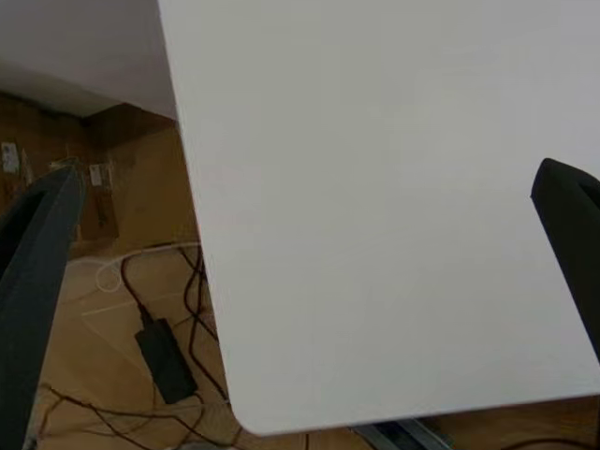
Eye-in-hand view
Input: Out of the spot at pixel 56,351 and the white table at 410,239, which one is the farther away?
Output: The spot at pixel 56,351.
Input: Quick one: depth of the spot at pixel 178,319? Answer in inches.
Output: 57.3 in.
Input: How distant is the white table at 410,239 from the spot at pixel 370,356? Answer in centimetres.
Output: 10.6 cm.
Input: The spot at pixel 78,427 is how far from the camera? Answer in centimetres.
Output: 154.5 cm.
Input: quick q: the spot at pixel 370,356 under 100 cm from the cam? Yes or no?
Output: Yes.
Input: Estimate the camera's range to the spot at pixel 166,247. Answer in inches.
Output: 58.2 in.
